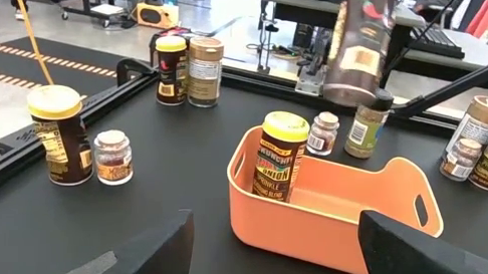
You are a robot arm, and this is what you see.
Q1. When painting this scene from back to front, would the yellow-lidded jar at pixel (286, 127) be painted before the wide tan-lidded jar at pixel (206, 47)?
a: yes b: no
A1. b

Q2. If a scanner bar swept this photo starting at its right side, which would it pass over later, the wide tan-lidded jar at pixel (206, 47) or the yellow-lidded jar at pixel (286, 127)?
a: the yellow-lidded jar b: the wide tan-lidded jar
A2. b

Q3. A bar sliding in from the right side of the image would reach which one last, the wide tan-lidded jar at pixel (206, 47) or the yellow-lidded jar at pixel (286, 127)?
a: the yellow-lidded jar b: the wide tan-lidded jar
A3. b

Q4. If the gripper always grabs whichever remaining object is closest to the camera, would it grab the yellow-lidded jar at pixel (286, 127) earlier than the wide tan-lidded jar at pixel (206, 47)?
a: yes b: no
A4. a

